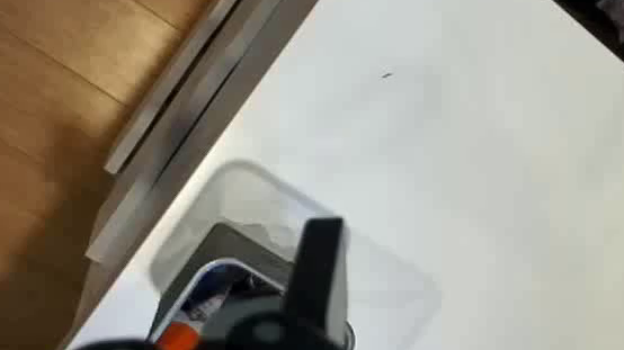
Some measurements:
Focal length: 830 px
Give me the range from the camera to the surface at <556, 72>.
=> 0.548 m
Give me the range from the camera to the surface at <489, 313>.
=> 0.591 m
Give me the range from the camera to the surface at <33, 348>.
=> 1.333 m
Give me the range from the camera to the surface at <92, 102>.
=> 1.240 m
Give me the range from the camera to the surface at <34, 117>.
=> 1.234 m
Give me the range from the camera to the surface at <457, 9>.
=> 0.527 m
